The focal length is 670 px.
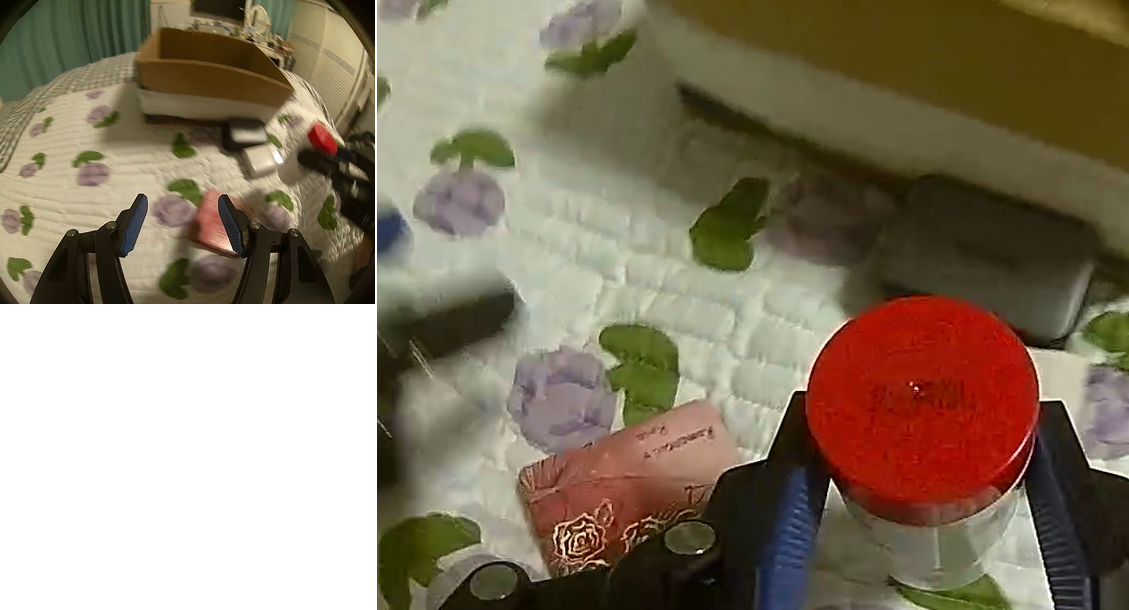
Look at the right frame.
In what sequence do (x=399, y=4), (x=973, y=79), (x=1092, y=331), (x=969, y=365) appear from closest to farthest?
(x=969, y=365)
(x=973, y=79)
(x=1092, y=331)
(x=399, y=4)

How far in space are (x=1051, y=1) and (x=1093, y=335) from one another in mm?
174

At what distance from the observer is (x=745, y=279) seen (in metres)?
0.24

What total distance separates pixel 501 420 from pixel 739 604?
7.11 inches

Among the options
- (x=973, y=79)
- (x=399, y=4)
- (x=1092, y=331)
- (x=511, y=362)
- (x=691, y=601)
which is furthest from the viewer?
(x=399, y=4)

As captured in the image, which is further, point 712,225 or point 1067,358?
point 712,225

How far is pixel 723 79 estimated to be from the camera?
0.782 feet

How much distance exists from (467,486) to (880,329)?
0.17m

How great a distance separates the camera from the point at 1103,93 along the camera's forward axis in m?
0.14

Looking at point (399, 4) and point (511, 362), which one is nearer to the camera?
point (511, 362)

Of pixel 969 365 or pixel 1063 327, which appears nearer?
pixel 969 365

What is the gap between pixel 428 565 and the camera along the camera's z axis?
0.624 ft

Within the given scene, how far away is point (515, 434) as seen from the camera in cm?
22.5

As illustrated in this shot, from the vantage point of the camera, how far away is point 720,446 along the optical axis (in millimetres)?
206

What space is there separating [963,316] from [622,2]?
30.4cm

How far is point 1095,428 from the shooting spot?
18.4cm

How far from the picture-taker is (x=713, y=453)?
8.04 inches

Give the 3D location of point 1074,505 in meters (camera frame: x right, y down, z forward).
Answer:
(0.040, 0.027, 0.077)

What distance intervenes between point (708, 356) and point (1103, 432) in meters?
0.13

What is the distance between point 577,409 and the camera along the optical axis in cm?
22.6

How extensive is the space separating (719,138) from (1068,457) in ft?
0.73

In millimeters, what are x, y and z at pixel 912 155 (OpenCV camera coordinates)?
(51, -49, 209)

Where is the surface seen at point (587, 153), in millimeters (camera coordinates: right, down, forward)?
(-76, -65, 288)
